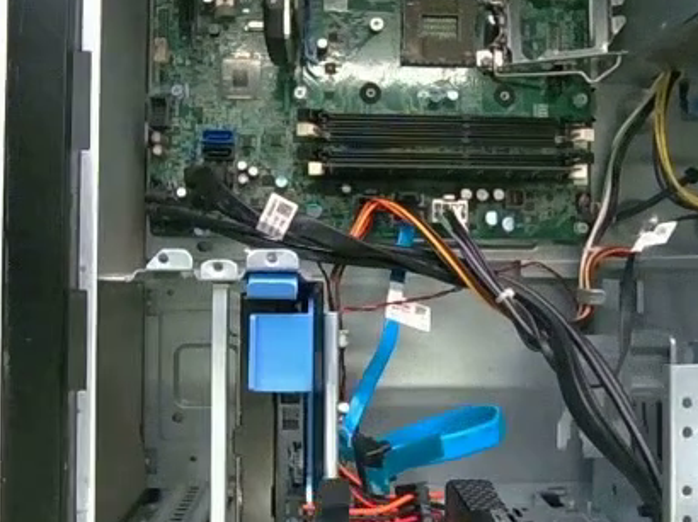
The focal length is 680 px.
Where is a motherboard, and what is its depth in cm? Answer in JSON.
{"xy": [380, 17], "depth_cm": 37.4}
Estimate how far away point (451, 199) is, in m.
0.35
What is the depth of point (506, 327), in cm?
39.3
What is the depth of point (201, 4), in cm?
36.5
